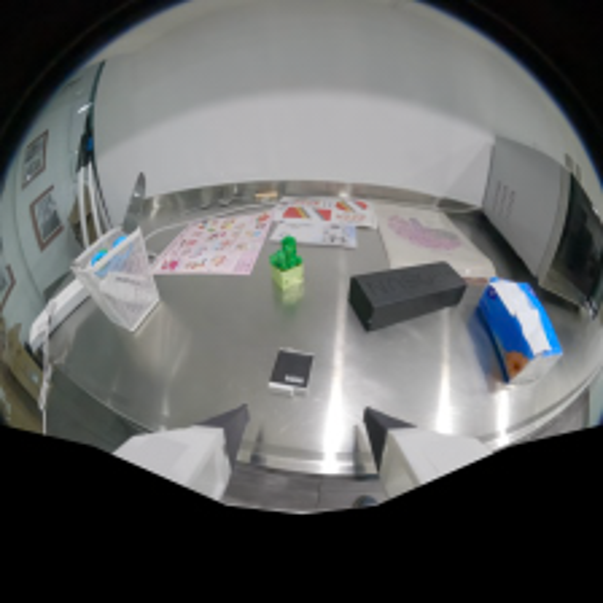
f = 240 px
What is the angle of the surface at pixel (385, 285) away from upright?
approximately 89°
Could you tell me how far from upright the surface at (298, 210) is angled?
approximately 89°
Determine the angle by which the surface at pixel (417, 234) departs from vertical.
approximately 90°
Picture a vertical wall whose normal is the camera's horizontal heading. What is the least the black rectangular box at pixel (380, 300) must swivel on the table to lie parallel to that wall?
approximately 16°
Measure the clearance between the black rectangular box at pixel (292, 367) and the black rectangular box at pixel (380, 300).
approximately 7.1 cm
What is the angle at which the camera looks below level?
approximately 44°
